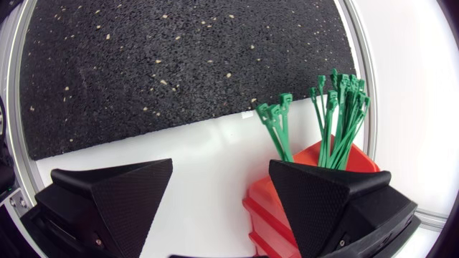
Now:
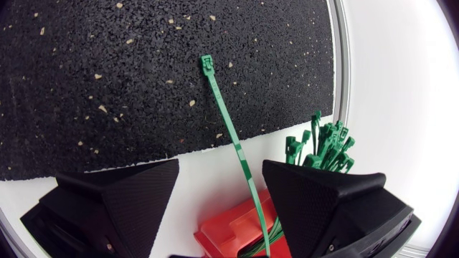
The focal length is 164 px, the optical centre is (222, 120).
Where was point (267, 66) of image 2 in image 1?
[283, 45]
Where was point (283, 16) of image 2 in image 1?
[287, 6]
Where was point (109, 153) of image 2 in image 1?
[168, 115]
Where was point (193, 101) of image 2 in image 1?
[229, 74]
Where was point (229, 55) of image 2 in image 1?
[249, 40]
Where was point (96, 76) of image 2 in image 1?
[157, 61]
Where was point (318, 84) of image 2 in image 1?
[335, 59]
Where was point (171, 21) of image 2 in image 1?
[203, 22]
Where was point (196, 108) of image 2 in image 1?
[232, 79]
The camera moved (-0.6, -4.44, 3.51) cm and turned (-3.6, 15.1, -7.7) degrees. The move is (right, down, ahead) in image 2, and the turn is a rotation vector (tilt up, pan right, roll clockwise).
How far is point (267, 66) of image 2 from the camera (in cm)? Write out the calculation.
Match in image 1: (283, 45)
Lens distortion: too large to triangulate
Depth by eye ≈ 15.9 cm
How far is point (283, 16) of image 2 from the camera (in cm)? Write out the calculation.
Match in image 1: (287, 6)
Lens distortion: too large to triangulate
Depth by eye ≈ 16.3 cm
